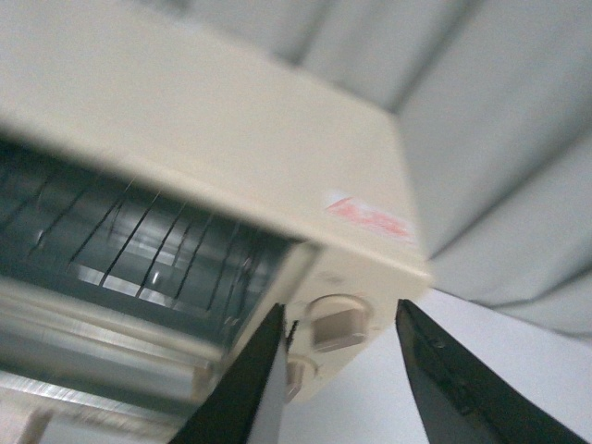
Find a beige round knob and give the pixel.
x=338, y=324
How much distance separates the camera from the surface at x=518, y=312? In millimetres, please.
483 mm.
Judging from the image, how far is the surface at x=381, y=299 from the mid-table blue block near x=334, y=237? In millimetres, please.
Not in frame.
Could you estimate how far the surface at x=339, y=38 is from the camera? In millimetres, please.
299 mm.
